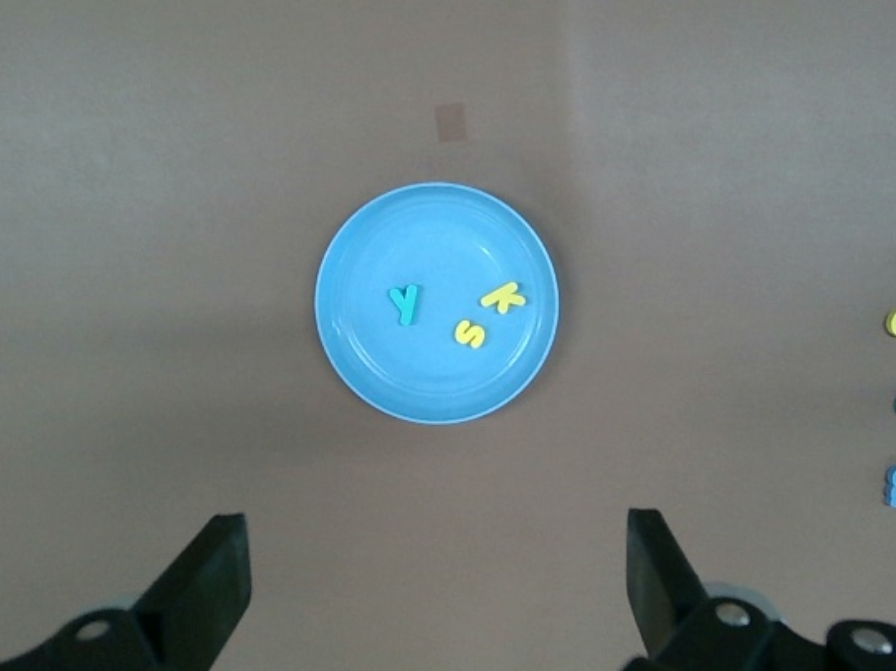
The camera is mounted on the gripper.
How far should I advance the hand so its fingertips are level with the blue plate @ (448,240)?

37.3 cm along the approach axis.

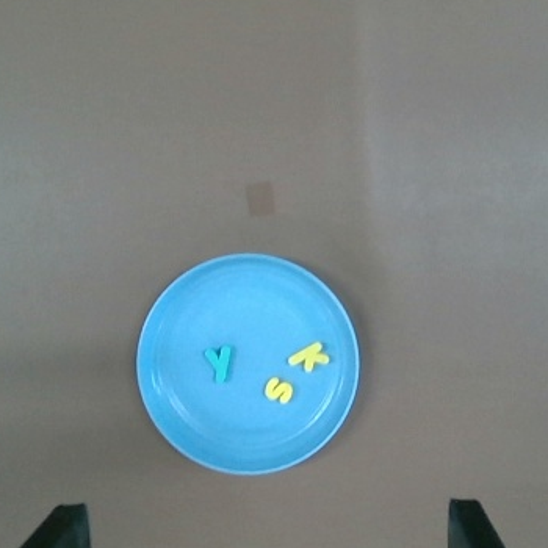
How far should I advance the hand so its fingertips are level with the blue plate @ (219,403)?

38.7 cm along the approach axis.

